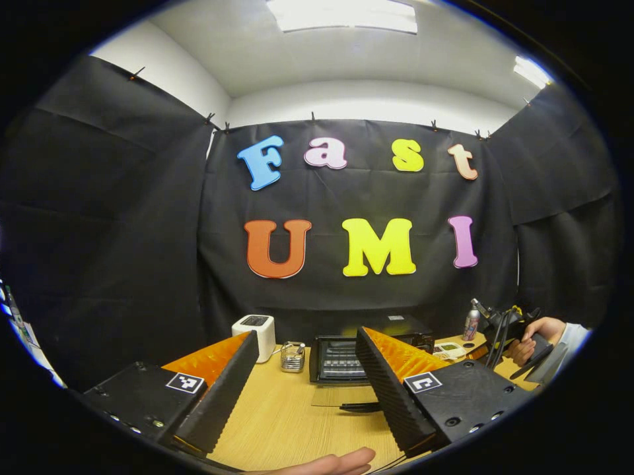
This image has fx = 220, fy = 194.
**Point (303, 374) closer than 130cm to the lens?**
yes

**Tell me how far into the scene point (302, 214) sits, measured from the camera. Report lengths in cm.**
It's 96.5cm away.

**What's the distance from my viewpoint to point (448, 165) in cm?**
Somewhere near 92.9cm.

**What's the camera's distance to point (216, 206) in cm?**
Estimated at 94.0cm.

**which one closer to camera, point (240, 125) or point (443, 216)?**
Point (443, 216) sits closer.

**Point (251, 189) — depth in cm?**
Close to 98.2cm.

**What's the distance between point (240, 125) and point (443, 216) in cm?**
roughly 129.9cm

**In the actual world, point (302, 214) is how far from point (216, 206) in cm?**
They're about 43.0cm apart.

